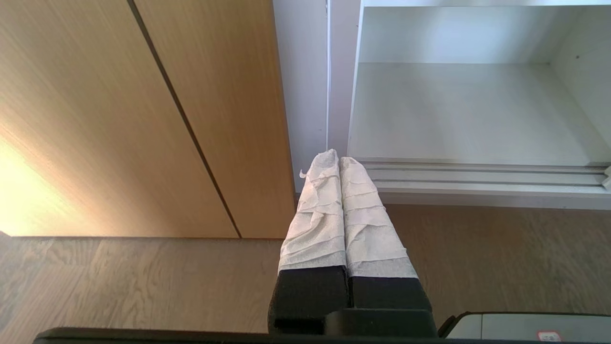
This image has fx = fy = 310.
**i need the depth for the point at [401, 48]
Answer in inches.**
45.7

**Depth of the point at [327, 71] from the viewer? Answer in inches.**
21.9

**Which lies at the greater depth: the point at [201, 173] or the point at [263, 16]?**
point at [201, 173]

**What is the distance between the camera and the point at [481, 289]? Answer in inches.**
30.1

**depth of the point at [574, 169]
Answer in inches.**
34.6

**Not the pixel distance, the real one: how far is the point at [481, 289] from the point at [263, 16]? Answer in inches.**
30.9

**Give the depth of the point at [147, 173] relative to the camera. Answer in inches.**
24.8

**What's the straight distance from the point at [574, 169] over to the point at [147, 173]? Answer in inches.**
44.1

